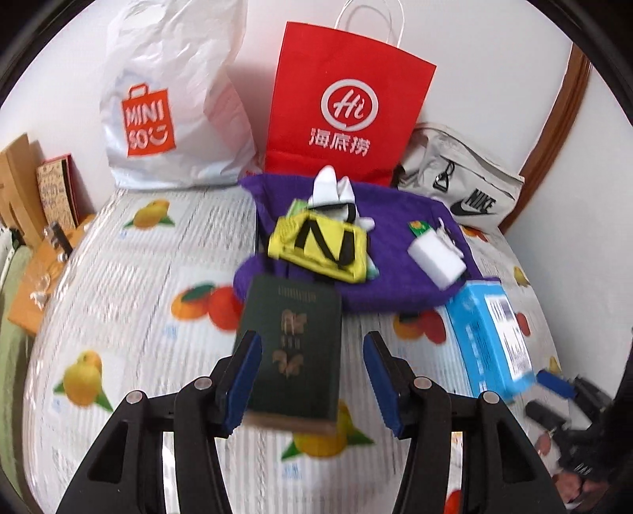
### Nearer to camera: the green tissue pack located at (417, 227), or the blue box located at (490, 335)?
the blue box

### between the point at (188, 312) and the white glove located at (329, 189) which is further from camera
the white glove located at (329, 189)

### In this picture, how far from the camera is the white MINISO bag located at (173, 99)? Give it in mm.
191 mm

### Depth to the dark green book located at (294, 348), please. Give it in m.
0.164 m

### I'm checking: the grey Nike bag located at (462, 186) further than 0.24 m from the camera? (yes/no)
yes

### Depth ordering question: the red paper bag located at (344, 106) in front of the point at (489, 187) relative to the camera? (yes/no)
yes

